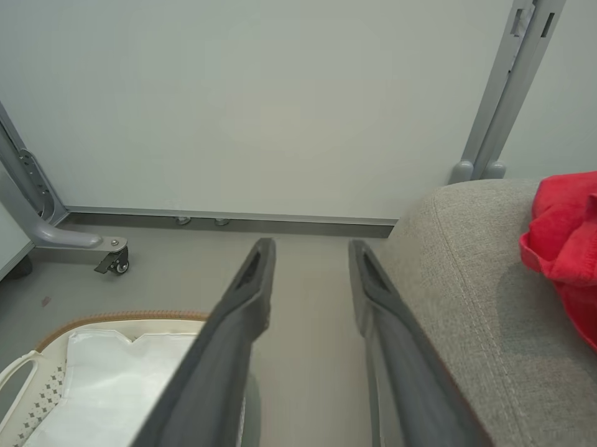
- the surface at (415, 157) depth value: 61.6 cm
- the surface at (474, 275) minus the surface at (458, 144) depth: -33.2 cm
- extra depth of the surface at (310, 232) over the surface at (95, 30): 28.8 cm
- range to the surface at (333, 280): 67.1 cm
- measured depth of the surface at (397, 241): 38.1 cm
